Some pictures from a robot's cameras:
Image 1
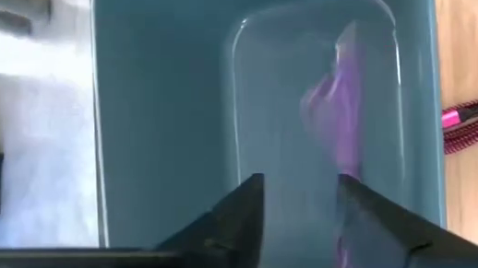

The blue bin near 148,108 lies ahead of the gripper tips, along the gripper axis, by 11.6 cm.
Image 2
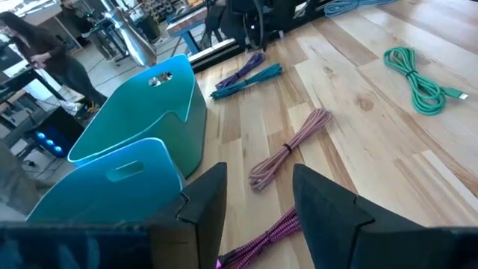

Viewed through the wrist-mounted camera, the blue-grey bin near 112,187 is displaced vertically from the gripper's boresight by 13.1 cm down.
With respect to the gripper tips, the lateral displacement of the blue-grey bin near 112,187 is 19.4 cm to the left.
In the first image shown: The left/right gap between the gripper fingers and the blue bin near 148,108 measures 10.7 cm to the left.
